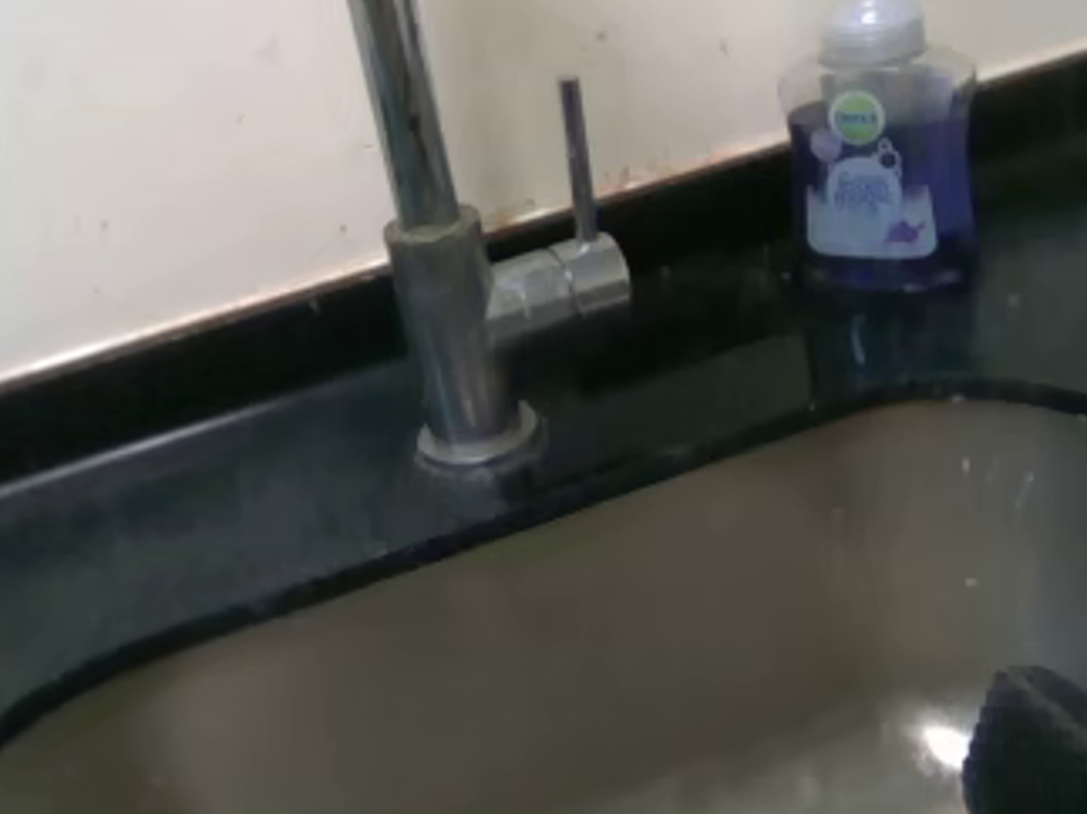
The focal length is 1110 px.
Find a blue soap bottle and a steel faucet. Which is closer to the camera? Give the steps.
Blue soap bottle: at (880, 99), depth ≈ 51.1 cm
Steel faucet: at (476, 307), depth ≈ 43.9 cm
Compare the depths: 43.9 < 51.1
Closer to the camera: steel faucet
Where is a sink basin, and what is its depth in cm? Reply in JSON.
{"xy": [630, 714], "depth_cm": 42.6}
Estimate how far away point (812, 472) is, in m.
0.439
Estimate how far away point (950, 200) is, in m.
0.521
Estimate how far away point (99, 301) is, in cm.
52.8
